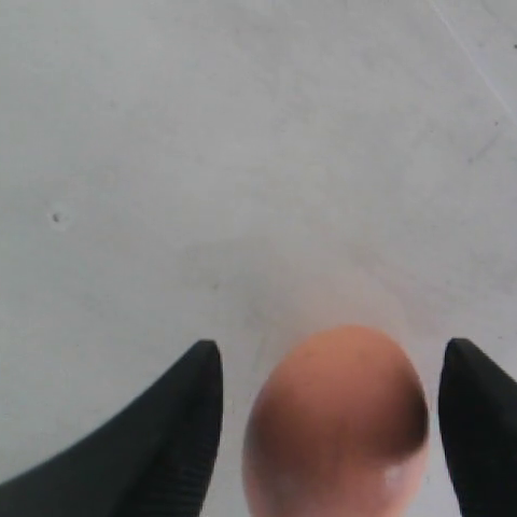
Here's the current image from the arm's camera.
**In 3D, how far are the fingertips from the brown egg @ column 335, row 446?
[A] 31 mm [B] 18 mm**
[B]

